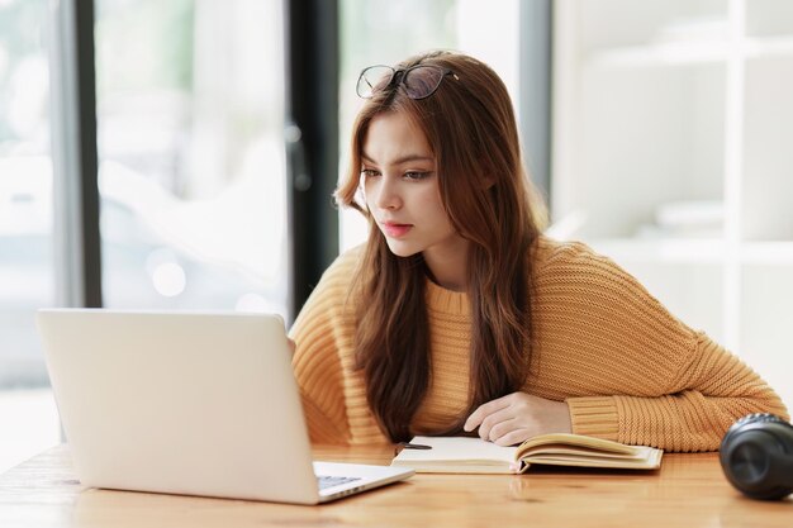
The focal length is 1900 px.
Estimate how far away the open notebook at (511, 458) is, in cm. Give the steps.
Edge pixels: (394, 456), (663, 453)
True size across the line of sight ≈ 31.4 cm
Size in pixels = √((663 - 394)² + (456 - 453)²) = 269 px
Depth = focal length × true size / size in pixels = 1900 × 31.4 / 269 = 221.8 cm
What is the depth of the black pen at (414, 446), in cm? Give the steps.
Edge pixels: (401, 445), (432, 448)
True size across the line of sight ≈ 3.8 cm
Size in pixels = √((432 - 401)² + (448 - 445)²) = 31 px
Depth = focal length × true size / size in pixels = 1900 × 3.8 / 31 = 232.9 cm
